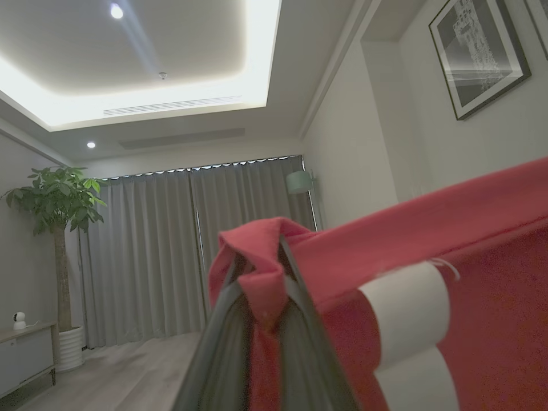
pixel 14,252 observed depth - 2.23 m
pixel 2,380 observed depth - 1.54 m
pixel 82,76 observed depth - 2.35 m
